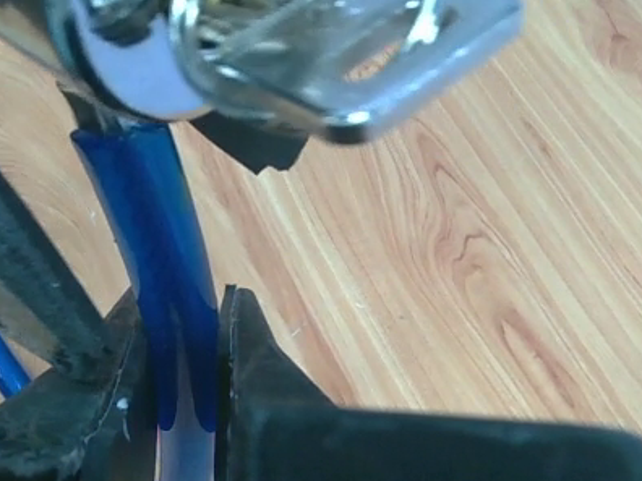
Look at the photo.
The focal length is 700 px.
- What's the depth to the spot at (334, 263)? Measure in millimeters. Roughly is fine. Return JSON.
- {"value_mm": 325}
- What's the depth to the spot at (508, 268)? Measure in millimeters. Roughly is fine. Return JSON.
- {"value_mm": 353}
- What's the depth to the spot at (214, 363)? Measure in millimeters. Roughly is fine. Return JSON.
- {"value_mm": 111}
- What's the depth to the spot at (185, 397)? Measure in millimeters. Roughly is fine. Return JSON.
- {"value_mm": 113}
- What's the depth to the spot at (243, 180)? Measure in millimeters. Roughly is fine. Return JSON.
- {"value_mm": 331}
